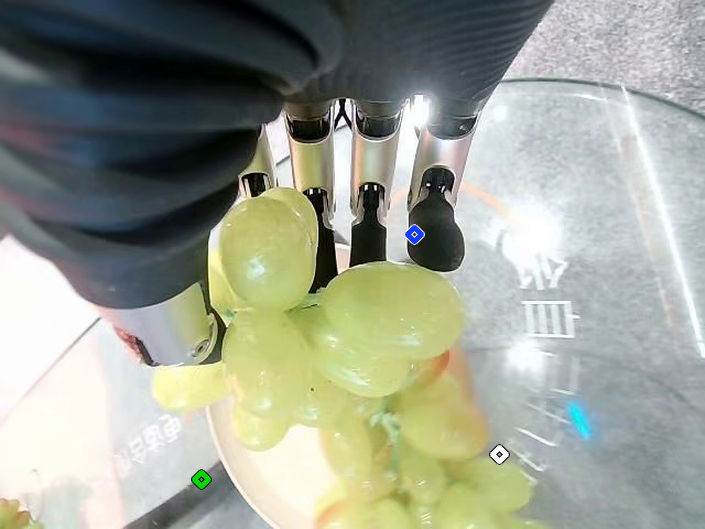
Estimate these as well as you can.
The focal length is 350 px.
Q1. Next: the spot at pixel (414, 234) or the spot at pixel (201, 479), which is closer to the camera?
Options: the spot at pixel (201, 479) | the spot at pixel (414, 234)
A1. the spot at pixel (414, 234)

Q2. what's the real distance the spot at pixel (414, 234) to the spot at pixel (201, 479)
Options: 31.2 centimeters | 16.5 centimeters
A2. 31.2 centimeters

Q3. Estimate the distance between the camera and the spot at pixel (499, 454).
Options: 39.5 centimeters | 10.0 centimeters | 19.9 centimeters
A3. 19.9 centimeters

